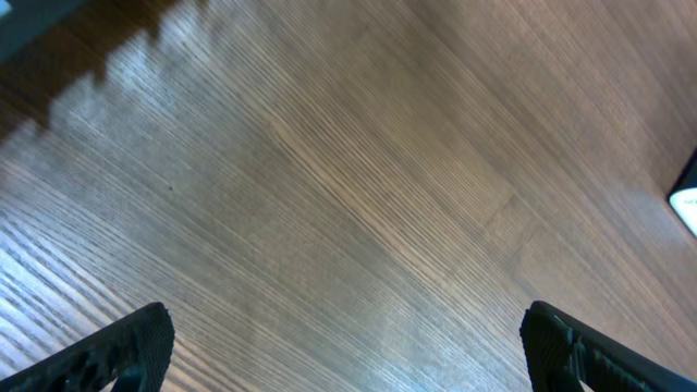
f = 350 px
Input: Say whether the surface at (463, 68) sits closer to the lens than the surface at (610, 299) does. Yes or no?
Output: yes
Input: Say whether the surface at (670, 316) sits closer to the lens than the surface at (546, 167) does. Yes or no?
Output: no
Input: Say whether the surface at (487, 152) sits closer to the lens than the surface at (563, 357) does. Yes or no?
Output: no
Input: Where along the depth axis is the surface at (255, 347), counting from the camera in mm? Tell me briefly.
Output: Estimated at 215 millimeters.
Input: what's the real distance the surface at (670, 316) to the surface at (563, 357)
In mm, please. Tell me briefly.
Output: I get 366 millimeters.
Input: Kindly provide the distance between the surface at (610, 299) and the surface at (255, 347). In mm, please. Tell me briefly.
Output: roughly 300 millimeters
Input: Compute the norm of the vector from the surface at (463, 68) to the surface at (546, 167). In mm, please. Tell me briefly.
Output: I'd say 106 millimeters.
